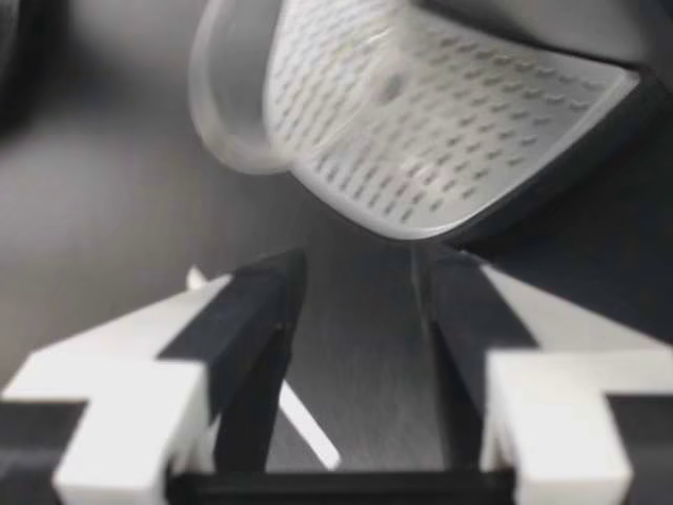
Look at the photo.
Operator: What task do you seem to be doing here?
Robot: I seem to be working near a grey tray with rows of small holes, but the exact task isn't clear.
Operator: please estimate depth for the point at [67, 357]
Robot: 71 mm
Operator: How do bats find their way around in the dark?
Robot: Many bats make high-pitched sounds and listen for the echoes.
Operator: Determine whether the point at [327, 330] or the spot at [237, 100] is closer to the camera.
Robot: The point at [327, 330]
Operator: Now determine: the point at [512, 226] or the point at [181, 165], which is farther from the camera?
Robot: The point at [181, 165]
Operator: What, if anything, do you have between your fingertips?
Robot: Nothing
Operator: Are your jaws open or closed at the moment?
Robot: Open
Operator: Report the depth value at the point at [407, 425].
Robot: 285 mm
